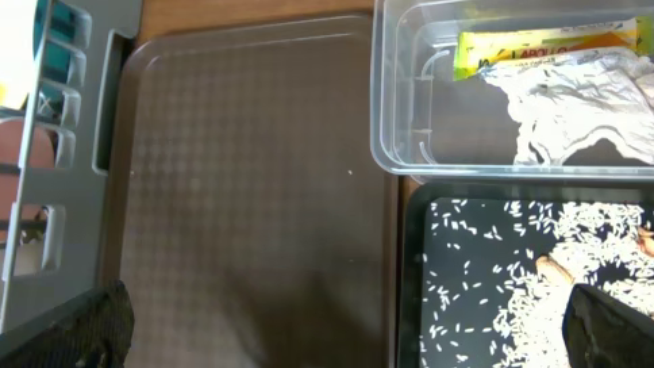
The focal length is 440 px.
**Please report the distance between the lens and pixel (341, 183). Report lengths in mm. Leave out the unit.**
381

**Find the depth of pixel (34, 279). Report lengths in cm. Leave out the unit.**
39.2

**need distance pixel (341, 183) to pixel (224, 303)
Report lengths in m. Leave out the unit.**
0.154

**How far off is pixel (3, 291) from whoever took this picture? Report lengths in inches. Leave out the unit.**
15.0

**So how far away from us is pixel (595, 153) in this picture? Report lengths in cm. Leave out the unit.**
30.7

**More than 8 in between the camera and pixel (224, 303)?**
yes

